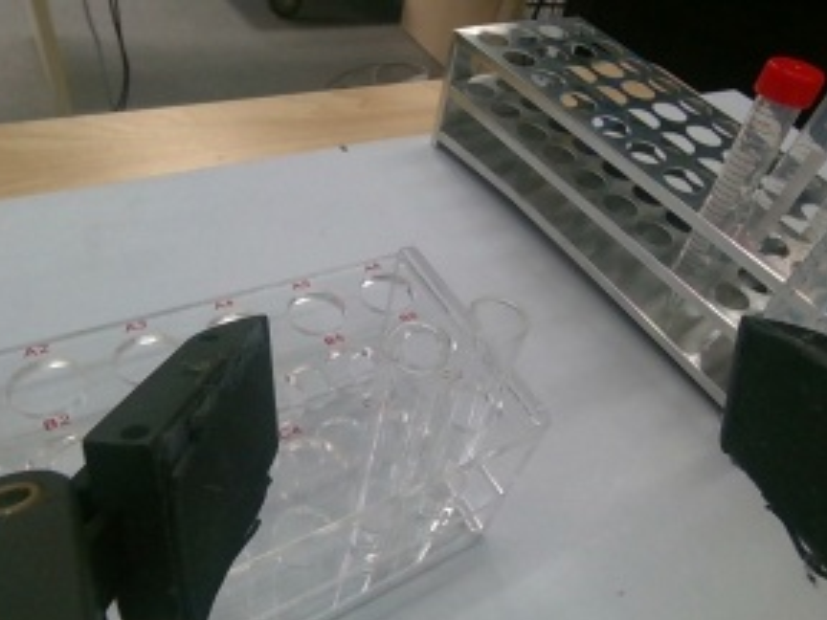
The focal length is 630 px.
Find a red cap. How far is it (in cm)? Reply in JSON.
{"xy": [788, 78], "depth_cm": 22.3}
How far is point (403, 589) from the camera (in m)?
0.207
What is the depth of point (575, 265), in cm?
34.2
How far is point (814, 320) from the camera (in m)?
0.235
